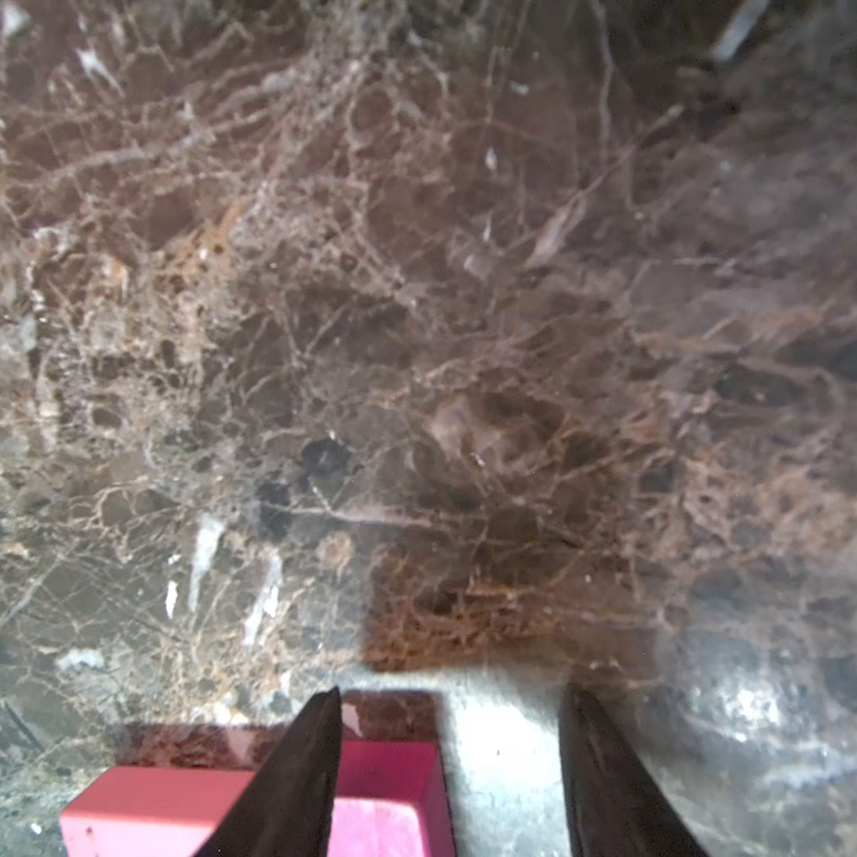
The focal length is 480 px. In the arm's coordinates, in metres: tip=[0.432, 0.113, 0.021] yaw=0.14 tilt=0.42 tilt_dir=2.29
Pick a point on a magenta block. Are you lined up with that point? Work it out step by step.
Magenta block: at (396, 785)
Spot straight below the gripper: (455, 692)
Error right in the image ≈ -0.009 m
Error up in the image ≈ -0.015 m
Image right, in the arm's axes = (cos(yaw), sin(yaw)) = (cos(0.14), sin(0.14)) = (0.990, 0.140)
Image up, in the arm's axes = (-sin(yaw), cos(yaw)) = (-0.140, 0.990)
Move = error right × image right + error up × image up = -0.009 × (0.990, 0.140) + (-0.015) × (-0.140, 0.990) = (-0.007, -0.016) m
New position = tip + move = (0.432, 0.113) + (-0.007, -0.016) = (0.425, 0.097) m
Length of the move = √((-0.007)² + (-0.016)²) = 0.017 m
Lined up (within 0.02 m)? 0.017 < 0.02, so yes
